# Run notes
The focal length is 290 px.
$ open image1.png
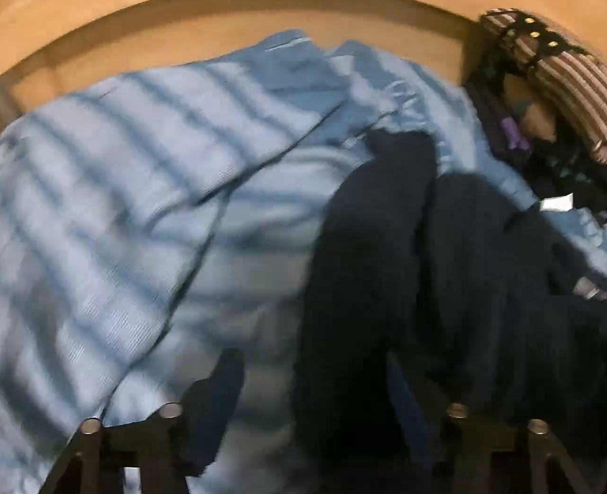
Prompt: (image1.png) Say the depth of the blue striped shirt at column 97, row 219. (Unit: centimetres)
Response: 15.2 centimeters

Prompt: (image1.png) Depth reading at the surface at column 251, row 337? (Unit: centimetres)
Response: 16.0 centimeters

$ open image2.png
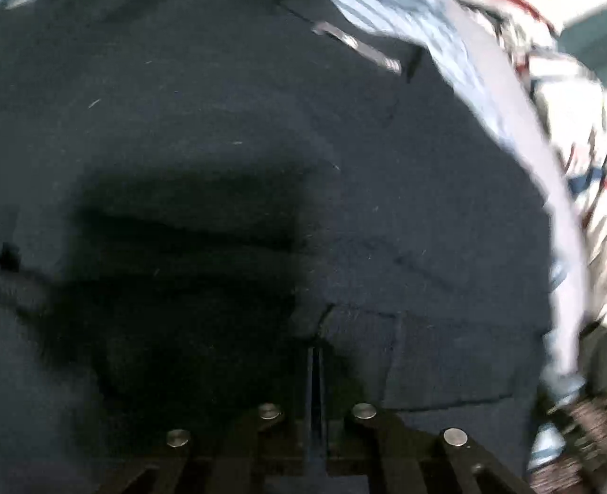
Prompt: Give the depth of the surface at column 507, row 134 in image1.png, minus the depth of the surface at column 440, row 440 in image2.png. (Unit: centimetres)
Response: 16.9 centimeters

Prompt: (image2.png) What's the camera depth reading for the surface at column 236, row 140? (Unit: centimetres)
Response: 13.1 centimeters

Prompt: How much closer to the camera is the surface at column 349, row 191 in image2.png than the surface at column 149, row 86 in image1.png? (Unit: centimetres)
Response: 3.0 centimeters

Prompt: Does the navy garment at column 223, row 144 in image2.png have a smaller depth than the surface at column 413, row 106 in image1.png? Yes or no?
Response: yes

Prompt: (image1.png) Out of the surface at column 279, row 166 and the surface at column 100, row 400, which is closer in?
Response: the surface at column 100, row 400

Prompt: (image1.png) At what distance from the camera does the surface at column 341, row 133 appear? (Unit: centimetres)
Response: 20.9 centimeters

